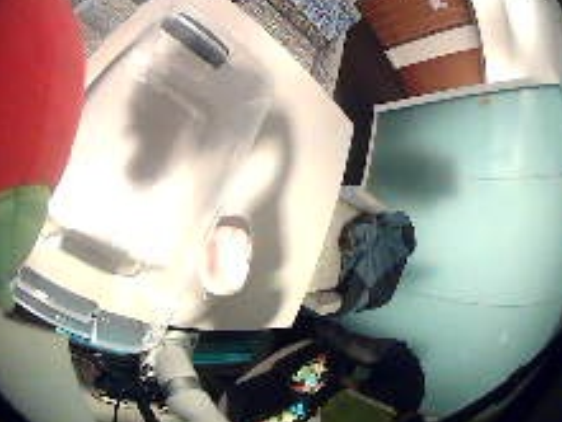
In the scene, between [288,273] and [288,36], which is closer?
[288,273]

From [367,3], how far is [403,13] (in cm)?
75.9

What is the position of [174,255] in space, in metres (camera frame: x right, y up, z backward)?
(-0.142, -0.067, -0.240)

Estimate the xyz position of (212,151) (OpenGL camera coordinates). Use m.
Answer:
(-0.110, 0.093, -0.282)

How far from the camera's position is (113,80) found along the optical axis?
17.2 cm

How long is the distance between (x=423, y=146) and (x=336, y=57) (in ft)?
5.713

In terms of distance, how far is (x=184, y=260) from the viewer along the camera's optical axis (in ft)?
0.723

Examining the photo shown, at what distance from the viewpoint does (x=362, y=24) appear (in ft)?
8.055

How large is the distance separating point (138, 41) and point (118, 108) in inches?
4.38

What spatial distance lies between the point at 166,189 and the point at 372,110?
321.1 centimetres

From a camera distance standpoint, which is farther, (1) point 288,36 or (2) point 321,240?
(1) point 288,36

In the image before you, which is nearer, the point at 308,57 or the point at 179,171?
the point at 179,171

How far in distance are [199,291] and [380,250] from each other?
4.565 ft

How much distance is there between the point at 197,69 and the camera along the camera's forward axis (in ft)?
0.775

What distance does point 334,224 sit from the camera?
1299 mm

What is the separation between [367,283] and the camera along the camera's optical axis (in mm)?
1369

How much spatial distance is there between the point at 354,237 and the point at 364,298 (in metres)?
0.471

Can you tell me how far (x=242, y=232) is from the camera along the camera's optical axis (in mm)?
397

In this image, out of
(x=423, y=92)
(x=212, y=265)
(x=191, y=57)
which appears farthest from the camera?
(x=423, y=92)

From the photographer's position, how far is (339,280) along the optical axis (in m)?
1.465

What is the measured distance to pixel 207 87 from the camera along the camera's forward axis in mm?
271

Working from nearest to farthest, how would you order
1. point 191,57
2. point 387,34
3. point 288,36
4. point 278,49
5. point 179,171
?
point 191,57, point 179,171, point 278,49, point 288,36, point 387,34

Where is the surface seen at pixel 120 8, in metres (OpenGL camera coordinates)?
(-0.209, 0.249, -0.096)
